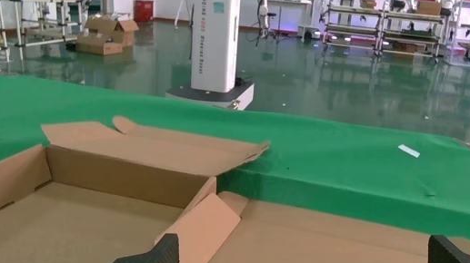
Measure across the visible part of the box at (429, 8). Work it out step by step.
Physical span ≈ 34.1 cm
Edge pixels: (418, 7), (440, 9)
Apparent span = √((440 - 418)² + (9 - 7)²) = 22 px
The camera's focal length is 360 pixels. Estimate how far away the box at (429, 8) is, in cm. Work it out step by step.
Distance from the camera = focal length × physical span / apparent span = 360 × 34.1 / 22 = 558.0 cm
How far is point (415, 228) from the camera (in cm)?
45.4
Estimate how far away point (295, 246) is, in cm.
39.8
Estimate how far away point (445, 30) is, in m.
5.69
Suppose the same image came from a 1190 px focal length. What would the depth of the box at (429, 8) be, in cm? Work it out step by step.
Distance from the camera = focal length × physical span / apparent span = 1190 × 34.1 / 22 = 1844.5 cm
